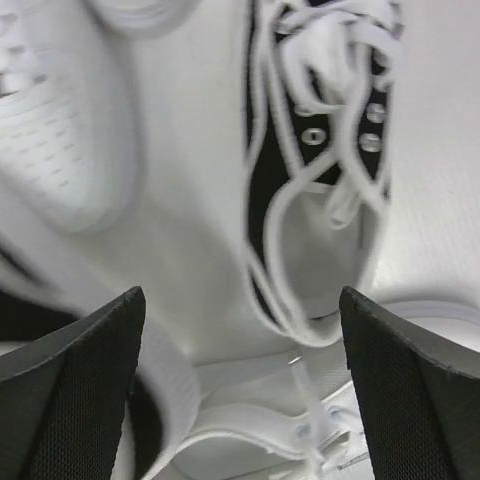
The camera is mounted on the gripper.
Could the gripper sweep through the whole right half of the photo and hit the black-and-white sneaker located at (x=321, y=57)? Format: JSON
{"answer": "yes"}
Slicing the image top to bottom at a point between the white sneaker located at (x=28, y=67) and the black-and-white sneaker located at (x=321, y=57), would the white sneaker located at (x=28, y=67) be in the right or left half? Format: JSON
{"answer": "left"}
